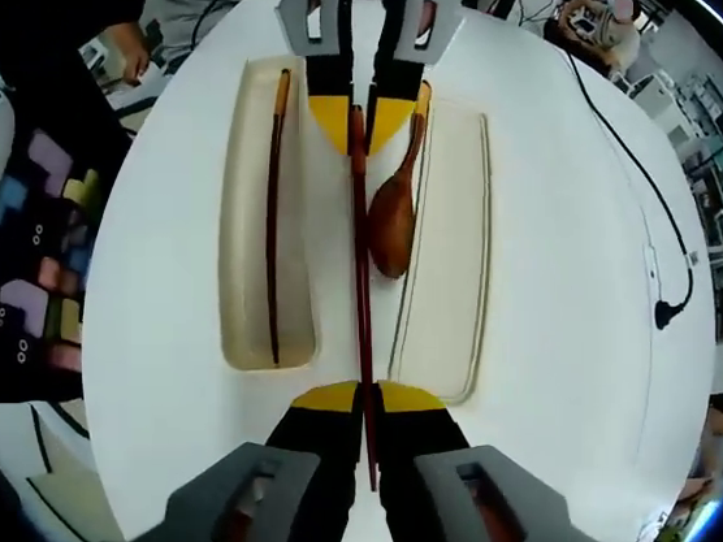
Quick one: depth of the spot at (x=349, y=116), in inches? Digits only. -> 5.1
Quick one: depth of the spot at (x=167, y=250), in inches? Digits only. -> 6.0
Quick one: depth of the spot at (x=197, y=330), in inches? Digits only. -> 5.6
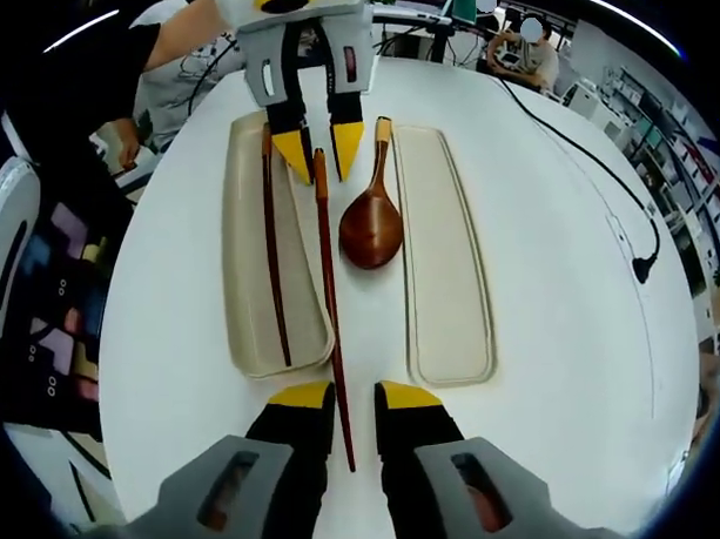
Quick one: depth of the spot at (x=301, y=364), in inches? Digits only. -> 4.9
Quick one: depth of the spot at (x=286, y=351), in inches? Digits only. -> 5.0
Quick one: depth of the spot at (x=485, y=162), in inches? Digits only. -> 8.3
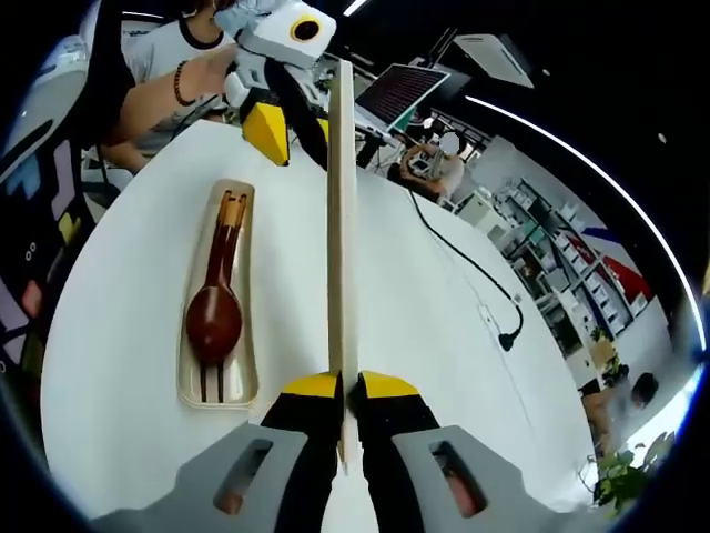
Quick one: depth of the spot at (x=377, y=265), in inches? Digits only. -> 12.2
Quick one: depth of the spot at (x=459, y=121), in inches? Digits only. -> 173.6
Quick one: depth of the spot at (x=340, y=335), in inches? Digits only. -> 4.3
